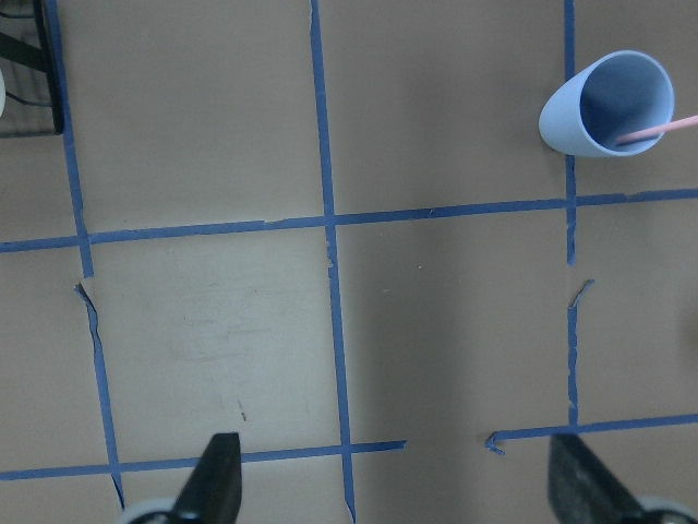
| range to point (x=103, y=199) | 0.488 m. |
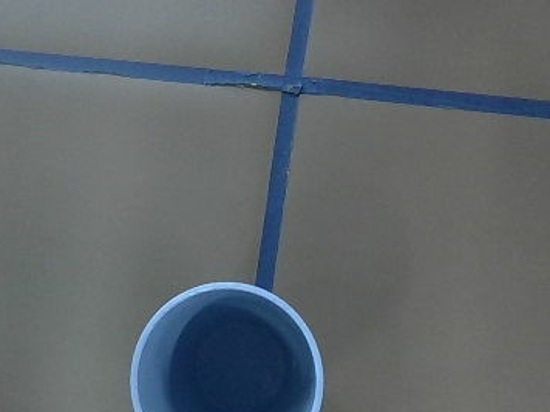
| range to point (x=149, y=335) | 0.288 m. |
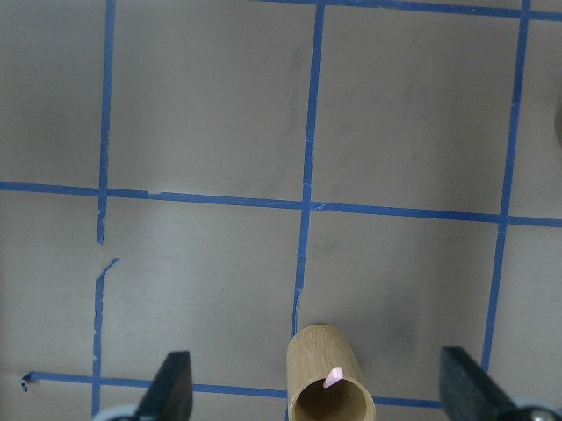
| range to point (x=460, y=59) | 0.472 m. |
